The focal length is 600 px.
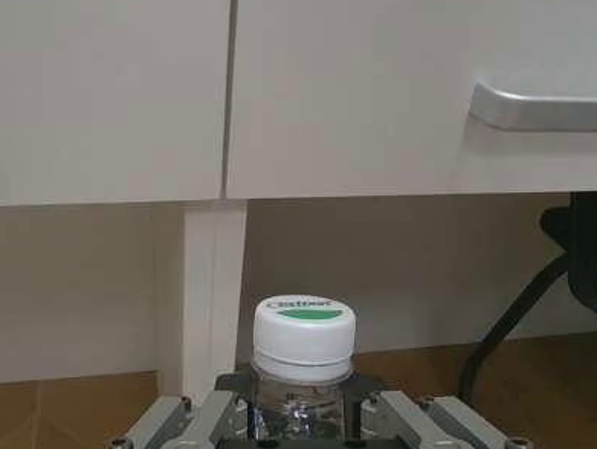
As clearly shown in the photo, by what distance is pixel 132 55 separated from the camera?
0.28 metres

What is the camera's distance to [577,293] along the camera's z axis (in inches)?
27.58

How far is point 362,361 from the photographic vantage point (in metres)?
1.13

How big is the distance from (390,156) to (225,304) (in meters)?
0.14

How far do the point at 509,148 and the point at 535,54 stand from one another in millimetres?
57

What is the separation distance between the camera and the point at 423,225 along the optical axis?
3.335ft

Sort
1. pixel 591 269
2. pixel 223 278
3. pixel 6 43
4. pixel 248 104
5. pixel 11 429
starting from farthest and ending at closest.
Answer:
pixel 11 429
pixel 591 269
pixel 223 278
pixel 248 104
pixel 6 43

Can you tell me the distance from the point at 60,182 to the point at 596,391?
3.746ft

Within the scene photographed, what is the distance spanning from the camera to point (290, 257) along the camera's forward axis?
984 mm

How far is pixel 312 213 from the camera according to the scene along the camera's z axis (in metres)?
0.94

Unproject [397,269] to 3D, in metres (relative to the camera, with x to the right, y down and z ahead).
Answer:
(0.173, 0.080, 1.059)

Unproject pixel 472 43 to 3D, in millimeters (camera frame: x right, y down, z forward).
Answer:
(90, -93, 318)

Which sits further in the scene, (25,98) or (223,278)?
(223,278)

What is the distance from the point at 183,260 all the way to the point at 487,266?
0.85m

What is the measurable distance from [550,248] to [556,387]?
0.27 m

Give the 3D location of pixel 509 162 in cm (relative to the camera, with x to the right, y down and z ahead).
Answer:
(12.6, -3.7, 36.9)

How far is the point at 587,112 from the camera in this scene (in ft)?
1.09

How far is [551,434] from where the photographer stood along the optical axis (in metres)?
1.05

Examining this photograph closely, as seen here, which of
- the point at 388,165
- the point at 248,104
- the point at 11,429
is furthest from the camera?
the point at 11,429

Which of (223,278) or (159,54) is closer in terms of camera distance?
(159,54)

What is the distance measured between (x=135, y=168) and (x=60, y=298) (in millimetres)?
699

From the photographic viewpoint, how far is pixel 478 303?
116.2 centimetres
